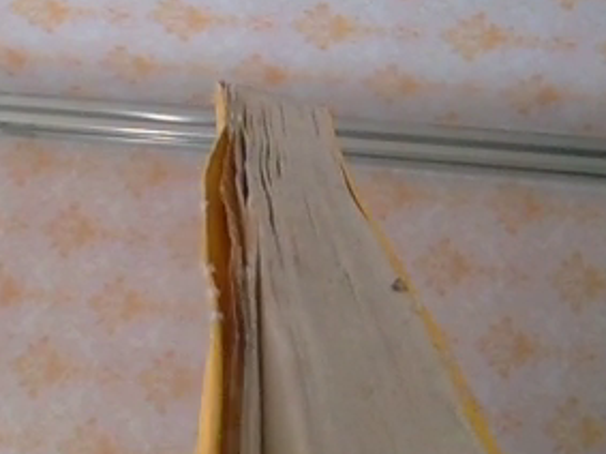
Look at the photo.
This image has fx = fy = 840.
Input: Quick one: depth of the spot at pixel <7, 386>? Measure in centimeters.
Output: 76.0 cm
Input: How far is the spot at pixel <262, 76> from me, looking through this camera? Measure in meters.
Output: 0.788 m
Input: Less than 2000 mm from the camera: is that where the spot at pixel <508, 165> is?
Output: Yes
